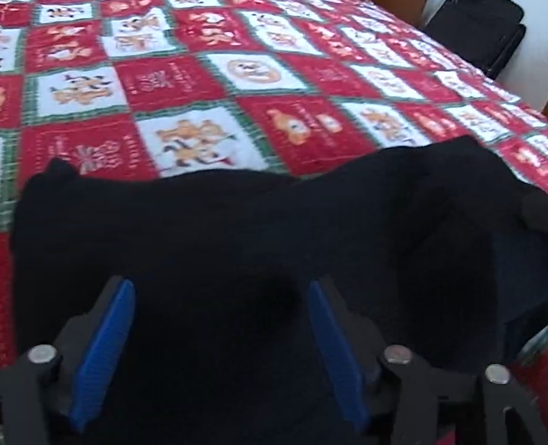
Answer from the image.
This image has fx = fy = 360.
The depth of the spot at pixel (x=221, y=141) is 243 millimetres.
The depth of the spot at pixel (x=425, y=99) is 423 millimetres.
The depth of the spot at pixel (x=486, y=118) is 433 millimetres.
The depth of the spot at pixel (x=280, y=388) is 127 millimetres.
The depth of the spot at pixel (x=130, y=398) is 114 millimetres.
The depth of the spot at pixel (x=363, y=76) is 407 millimetres.
